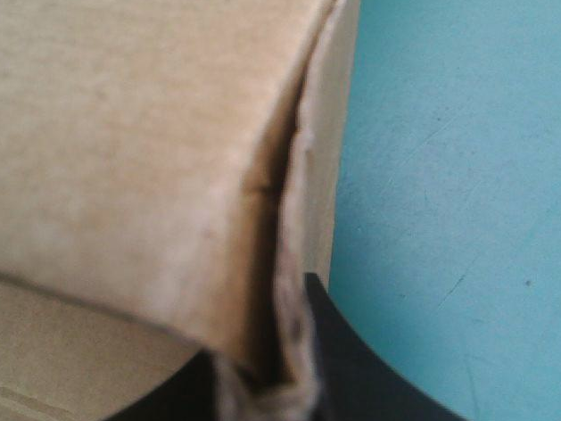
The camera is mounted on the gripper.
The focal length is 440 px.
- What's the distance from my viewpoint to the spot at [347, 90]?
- 0.31 metres.
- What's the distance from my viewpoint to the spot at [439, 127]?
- 0.29 metres.
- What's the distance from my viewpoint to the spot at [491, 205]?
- 0.28 metres.
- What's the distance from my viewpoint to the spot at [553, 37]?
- 0.29 metres.
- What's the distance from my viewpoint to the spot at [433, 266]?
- 0.28 metres.
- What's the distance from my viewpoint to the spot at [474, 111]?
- 0.29 metres.
